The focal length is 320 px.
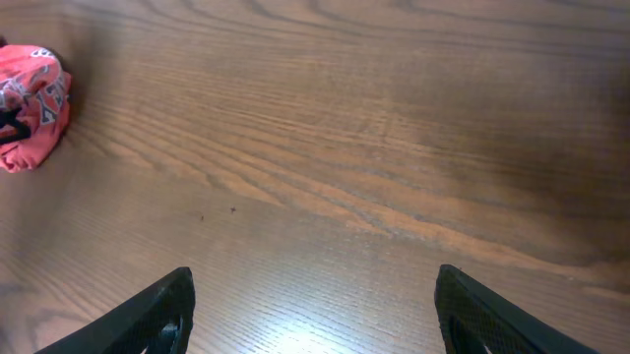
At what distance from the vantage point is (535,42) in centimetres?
28.5

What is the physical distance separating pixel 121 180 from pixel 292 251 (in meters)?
0.247

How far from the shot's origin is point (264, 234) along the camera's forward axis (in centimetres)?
31.7

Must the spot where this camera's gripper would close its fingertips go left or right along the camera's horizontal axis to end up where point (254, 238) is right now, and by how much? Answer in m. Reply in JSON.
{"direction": "left", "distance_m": 0.057}

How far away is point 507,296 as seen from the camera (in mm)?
240

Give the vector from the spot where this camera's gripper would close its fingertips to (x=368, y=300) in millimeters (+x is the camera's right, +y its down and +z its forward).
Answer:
(48, 71, 176)

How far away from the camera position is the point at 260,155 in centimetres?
34.4

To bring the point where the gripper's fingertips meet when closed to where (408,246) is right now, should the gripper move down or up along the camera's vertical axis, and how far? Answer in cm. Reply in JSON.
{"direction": "down", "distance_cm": 2.6}

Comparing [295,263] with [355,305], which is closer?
[355,305]

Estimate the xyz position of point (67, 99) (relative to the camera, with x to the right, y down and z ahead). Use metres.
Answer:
(-0.362, -0.112, 0.468)

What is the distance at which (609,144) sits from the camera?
0.810ft

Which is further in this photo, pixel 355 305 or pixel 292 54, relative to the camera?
pixel 292 54

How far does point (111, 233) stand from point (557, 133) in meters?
0.468

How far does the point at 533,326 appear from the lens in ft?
0.197

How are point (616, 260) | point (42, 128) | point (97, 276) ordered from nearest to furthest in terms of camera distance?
point (616, 260), point (97, 276), point (42, 128)

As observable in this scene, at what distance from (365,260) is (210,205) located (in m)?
0.176

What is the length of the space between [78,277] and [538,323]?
0.459 metres

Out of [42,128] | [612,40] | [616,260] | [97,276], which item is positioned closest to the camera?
[616,260]

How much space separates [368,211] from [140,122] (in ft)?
1.045

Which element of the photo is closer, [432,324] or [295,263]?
[432,324]

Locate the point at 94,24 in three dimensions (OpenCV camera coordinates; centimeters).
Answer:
(-34.9, -24.4, 50.8)

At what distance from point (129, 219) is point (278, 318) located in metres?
0.217

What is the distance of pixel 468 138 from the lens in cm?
28.1

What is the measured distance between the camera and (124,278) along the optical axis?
0.354 m

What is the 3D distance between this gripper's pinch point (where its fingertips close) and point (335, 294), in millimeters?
199

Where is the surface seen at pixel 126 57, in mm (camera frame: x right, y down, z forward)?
(-270, -172, 460)

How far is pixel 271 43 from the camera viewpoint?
0.382 m
